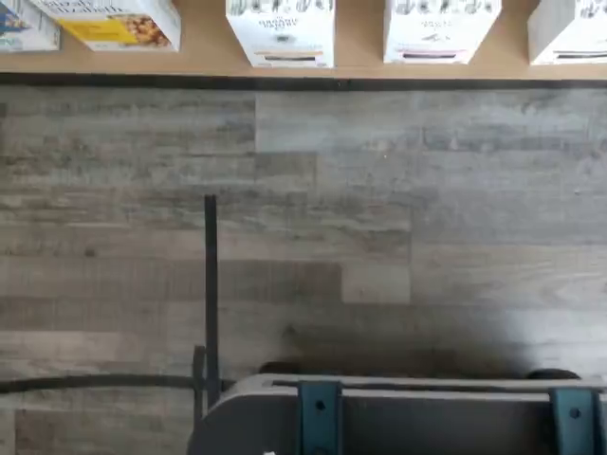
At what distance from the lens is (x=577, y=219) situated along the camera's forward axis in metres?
0.87

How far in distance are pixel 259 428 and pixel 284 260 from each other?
37.4cm

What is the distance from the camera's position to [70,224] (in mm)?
929

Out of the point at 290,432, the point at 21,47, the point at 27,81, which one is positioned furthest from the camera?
the point at 27,81

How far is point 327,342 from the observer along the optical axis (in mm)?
890

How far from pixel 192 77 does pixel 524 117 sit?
51.5cm

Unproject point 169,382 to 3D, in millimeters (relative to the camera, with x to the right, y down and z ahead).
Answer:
(-224, 228, 906)

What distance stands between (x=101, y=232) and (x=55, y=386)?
0.26m

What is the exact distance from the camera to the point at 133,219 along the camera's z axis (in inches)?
36.23

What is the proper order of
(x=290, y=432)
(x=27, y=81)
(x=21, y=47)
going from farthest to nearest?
1. (x=27, y=81)
2. (x=21, y=47)
3. (x=290, y=432)

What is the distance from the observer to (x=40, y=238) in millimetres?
933

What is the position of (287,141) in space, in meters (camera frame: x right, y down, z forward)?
(-0.037, -0.153, 0.905)

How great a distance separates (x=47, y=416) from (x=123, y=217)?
1.116ft

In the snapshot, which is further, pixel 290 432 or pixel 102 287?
pixel 102 287

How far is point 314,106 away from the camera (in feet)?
2.97

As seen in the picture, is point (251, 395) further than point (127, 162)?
No

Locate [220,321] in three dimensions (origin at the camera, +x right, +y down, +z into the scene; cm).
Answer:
(-14.4, 13.3, 90.4)

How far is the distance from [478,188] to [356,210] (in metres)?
0.19

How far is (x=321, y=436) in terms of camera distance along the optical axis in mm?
527

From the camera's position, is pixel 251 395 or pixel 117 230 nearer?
pixel 251 395

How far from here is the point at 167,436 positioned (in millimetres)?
902

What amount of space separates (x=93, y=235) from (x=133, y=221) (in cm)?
6.9

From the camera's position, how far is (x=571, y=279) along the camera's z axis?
0.87 meters
